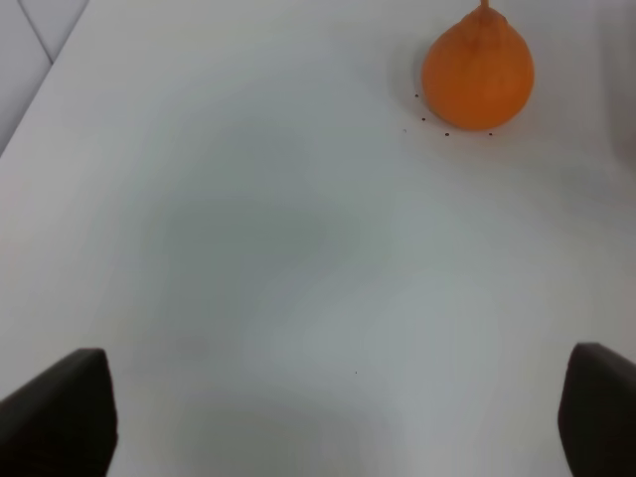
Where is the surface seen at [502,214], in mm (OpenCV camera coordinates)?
(127, -20, 429)

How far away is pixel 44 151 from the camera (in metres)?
0.476

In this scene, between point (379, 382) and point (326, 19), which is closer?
point (379, 382)

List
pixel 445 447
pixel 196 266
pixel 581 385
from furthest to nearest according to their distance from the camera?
1. pixel 196 266
2. pixel 445 447
3. pixel 581 385

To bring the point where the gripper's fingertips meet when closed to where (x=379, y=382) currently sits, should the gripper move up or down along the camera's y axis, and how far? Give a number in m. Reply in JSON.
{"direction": "down", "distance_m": 0.055}

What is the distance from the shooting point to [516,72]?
429mm

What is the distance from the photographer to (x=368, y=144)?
0.469m

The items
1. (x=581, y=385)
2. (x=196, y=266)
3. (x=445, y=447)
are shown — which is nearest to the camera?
(x=581, y=385)

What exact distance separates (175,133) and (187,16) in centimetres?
14.9

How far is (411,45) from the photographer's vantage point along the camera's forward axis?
532mm

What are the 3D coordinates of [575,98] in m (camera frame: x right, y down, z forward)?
(0.203, -0.115, 0.489)

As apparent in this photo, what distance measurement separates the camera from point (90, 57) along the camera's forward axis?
53.7 cm

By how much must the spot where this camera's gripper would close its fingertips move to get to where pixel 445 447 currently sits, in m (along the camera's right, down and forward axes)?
(0.066, 0.087, 0.221)

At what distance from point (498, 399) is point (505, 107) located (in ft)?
0.692

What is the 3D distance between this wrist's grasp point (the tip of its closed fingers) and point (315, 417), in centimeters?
24.4

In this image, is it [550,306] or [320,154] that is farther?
[320,154]

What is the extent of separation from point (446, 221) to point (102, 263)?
0.242 metres

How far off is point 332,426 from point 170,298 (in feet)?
0.449

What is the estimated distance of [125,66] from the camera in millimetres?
529

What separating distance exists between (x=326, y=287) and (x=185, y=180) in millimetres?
142

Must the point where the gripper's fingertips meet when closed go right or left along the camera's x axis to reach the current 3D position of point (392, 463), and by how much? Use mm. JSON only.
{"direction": "right", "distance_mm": 35}

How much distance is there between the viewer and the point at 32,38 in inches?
20.30

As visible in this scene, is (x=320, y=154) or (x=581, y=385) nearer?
(x=581, y=385)

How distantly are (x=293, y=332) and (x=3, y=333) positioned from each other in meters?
0.187

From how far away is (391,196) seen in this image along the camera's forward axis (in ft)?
1.446

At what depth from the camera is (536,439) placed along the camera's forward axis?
0.381 ft

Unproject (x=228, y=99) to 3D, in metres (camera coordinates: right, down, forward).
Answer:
(-0.079, -0.118, 0.502)
